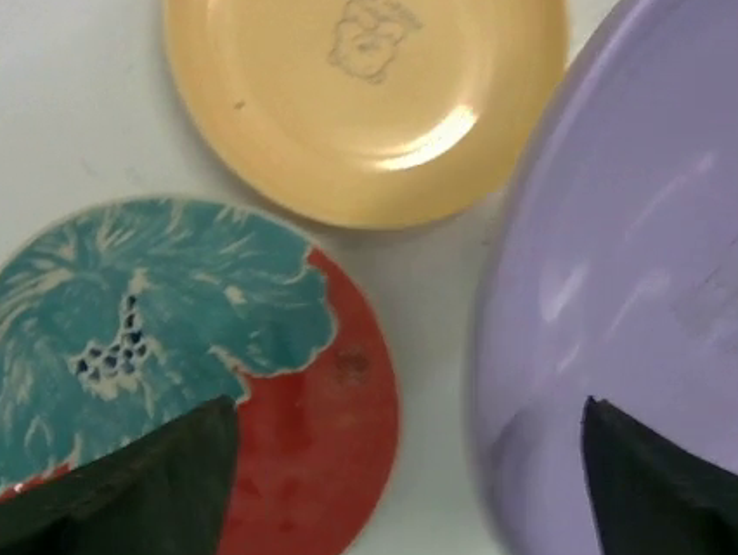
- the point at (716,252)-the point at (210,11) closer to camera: The point at (716,252).
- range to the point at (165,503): 11.0 centimetres.
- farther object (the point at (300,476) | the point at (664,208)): The point at (300,476).
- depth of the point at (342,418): 34.8 centimetres.
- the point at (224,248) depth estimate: 34.3 centimetres.
